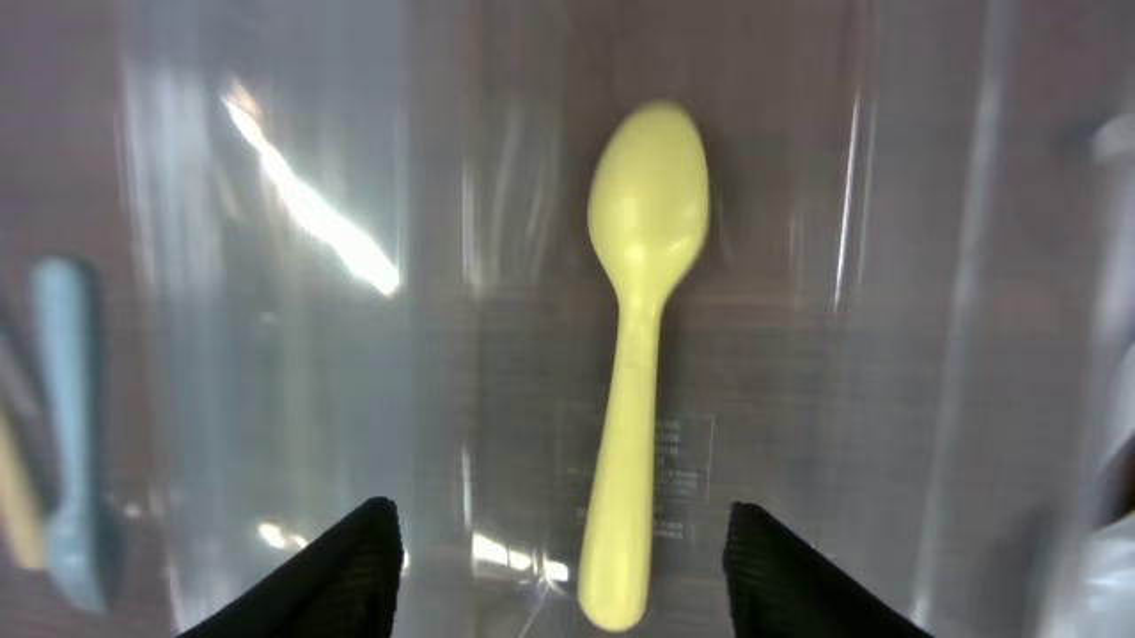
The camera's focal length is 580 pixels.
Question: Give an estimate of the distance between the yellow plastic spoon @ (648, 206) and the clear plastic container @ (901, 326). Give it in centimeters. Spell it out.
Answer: eight centimetres

